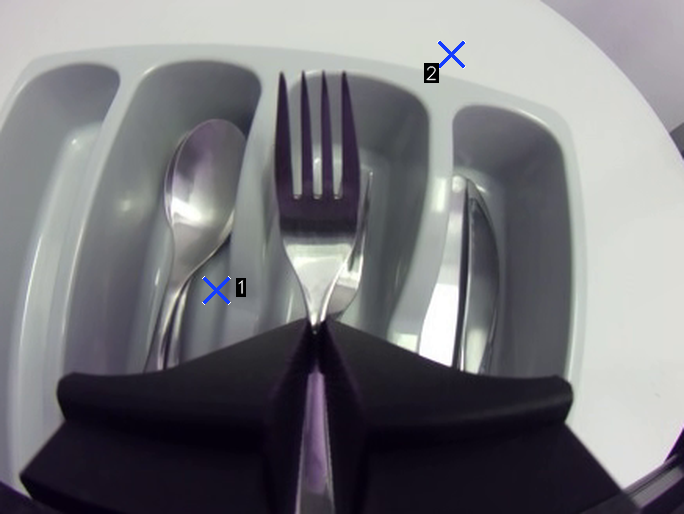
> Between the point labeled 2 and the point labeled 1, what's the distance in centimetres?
20.9 centimeters
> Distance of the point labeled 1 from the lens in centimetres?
15.7 centimeters
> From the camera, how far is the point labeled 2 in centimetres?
20.6 centimeters
